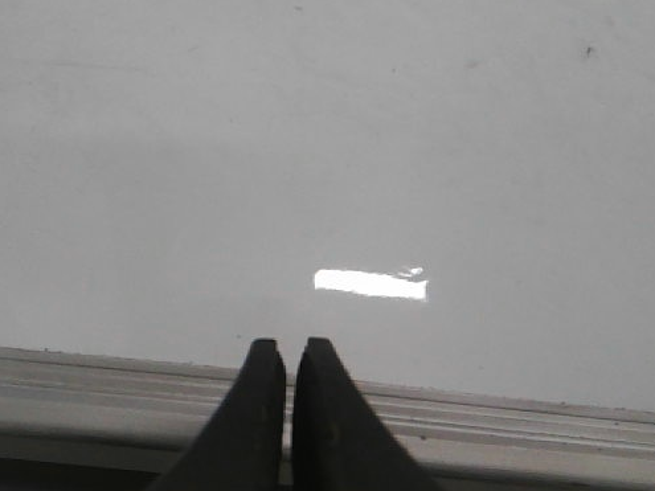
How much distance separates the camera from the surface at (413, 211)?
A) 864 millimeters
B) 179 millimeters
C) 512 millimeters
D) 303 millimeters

B

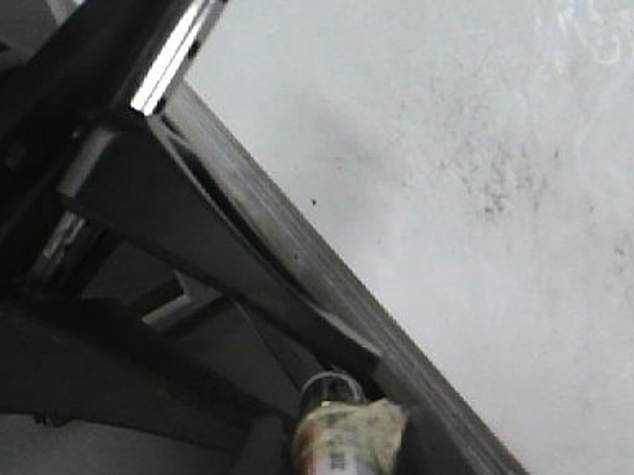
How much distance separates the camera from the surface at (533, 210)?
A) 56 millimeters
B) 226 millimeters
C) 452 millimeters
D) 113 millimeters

B

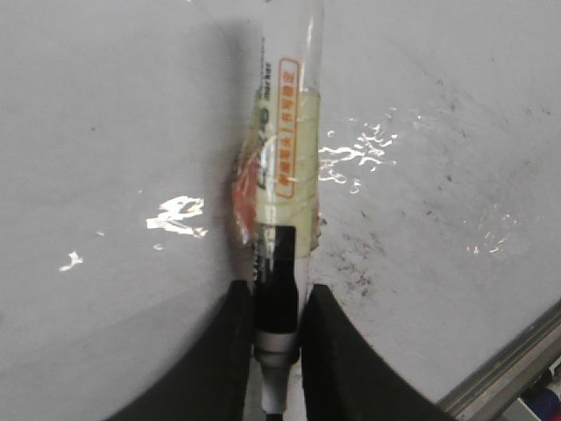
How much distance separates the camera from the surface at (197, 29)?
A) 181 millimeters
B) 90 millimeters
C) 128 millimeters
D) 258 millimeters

C

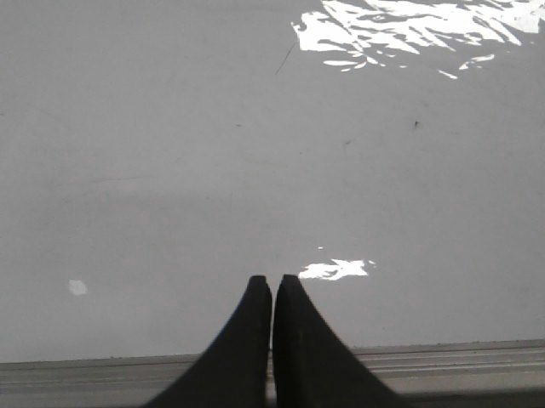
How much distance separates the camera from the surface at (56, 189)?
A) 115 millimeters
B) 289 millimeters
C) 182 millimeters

C

